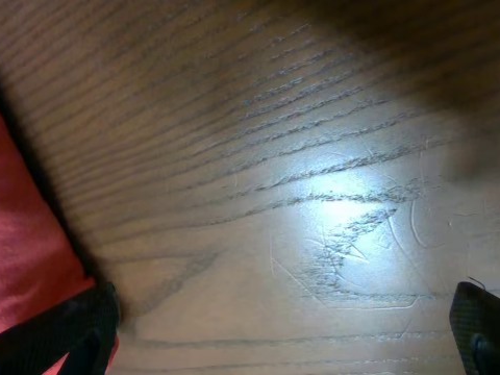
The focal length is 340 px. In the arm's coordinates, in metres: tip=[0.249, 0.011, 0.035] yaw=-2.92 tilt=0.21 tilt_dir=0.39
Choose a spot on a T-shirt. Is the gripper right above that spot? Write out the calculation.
T-shirt: at (0, 229)
Where the gripper would land: (309, 216)
Error right in the image: about -0.134 m
Error up in the image: about -0.010 m
Image right, in the arm's axes = (cos(yaw), sin(yaw)) = (cos(-2.92), sin(-2.92)) = (-0.976, -0.220)
Image up, in the arm's axes = (-sin(yaw), cos(yaw)) = (0.220, -0.976)
Move = error right * image right + error up * image up = -0.134 * (-0.976, -0.220) + (-0.010) * (0.220, -0.976) = (0.129, 0.039) m
New position = tip + move = (0.249, 0.011) + (0.129, 0.039) = (0.378, 0.050) m
Distance to move = sqrt(0.129^2 + 0.039^2) = 0.135 m
Lined up (within 0.02 m)? 0.135 >= 0.02, so no
